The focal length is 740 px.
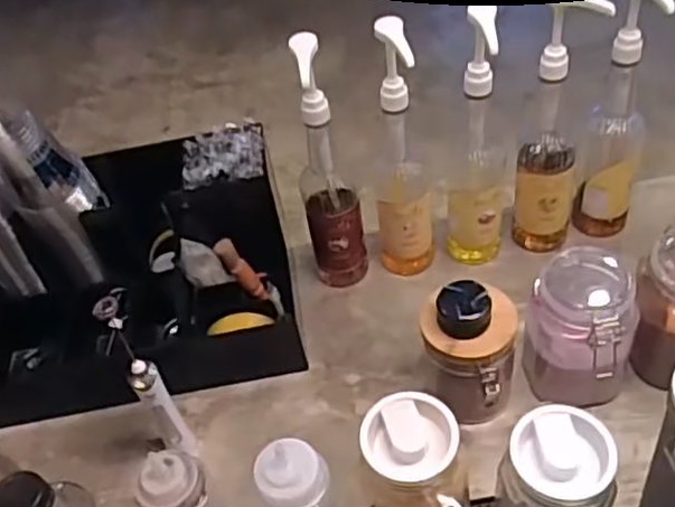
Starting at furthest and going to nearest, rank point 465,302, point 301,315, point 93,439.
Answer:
1. point 301,315
2. point 93,439
3. point 465,302

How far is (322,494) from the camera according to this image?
59.4 cm

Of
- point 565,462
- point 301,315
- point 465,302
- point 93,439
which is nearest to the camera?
point 565,462

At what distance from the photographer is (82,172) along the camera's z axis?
2.733ft

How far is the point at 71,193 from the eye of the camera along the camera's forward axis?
826mm

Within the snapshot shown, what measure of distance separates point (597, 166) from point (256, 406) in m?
0.52

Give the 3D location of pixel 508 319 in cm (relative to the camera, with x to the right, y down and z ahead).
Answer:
(17.8, 6.9, 77.4)

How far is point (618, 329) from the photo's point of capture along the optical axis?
2.441ft

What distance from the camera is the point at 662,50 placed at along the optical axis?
2327 millimetres

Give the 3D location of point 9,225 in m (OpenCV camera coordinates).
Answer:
(-0.384, -0.033, 0.865)

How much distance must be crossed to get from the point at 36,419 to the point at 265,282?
13.91 inches

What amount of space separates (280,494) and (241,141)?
0.44m

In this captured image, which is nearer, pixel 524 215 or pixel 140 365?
pixel 140 365

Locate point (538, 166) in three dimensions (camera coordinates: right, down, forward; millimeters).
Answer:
(249, -108, 920)

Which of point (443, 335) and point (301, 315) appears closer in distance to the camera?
point (443, 335)

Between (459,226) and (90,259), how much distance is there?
46.8 centimetres

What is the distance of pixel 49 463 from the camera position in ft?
2.87

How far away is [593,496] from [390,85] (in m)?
0.47

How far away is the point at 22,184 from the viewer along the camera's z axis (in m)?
0.80

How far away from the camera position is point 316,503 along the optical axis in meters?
0.59

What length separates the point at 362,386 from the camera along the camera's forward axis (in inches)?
35.49

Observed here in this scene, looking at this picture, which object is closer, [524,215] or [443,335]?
[443,335]

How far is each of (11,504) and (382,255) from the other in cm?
61.1
